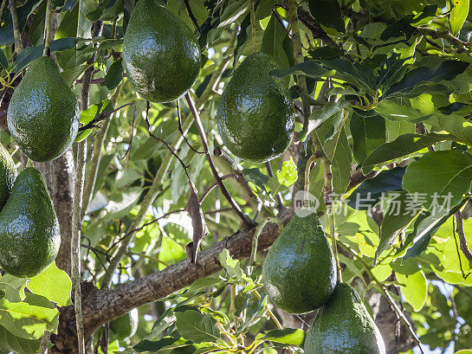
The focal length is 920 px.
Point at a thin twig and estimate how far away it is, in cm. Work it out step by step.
Pixel: (211, 162)
Edge pixels: (185, 94), (246, 224)
Size in the image = sqrt((246 - 185)^2 + (224 - 94)^2) = 144 px
True size ≈ 18.3 cm
Distance = focal length * true size / size in the image = 920 * 18.3 / 144 = 116.9 cm
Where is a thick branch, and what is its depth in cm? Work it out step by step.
Pixel: (169, 279)
Edge pixels: (84, 317), (278, 228)
Size in the image = sqrt((278 - 84)^2 + (317 - 228)^2) = 213 px
True size ≈ 29.8 cm
Distance = focal length * true size / size in the image = 920 * 29.8 / 213 = 128.7 cm
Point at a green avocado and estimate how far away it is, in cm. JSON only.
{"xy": [344, 349], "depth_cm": 90.6}
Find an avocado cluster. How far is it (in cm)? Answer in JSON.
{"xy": [335, 319], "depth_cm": 92.5}
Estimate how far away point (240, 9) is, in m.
1.03
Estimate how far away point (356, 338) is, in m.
0.91
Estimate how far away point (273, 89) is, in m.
0.91
